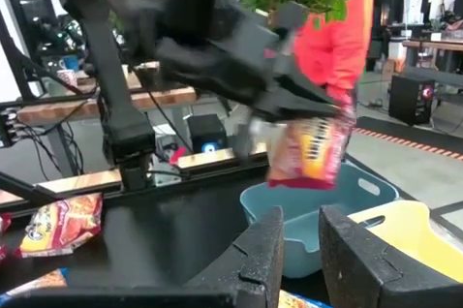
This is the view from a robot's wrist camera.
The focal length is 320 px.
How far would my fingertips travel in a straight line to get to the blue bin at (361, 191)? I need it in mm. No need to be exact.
419 mm.

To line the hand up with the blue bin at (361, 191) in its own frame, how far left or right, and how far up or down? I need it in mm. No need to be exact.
Right 125 mm and down 158 mm.

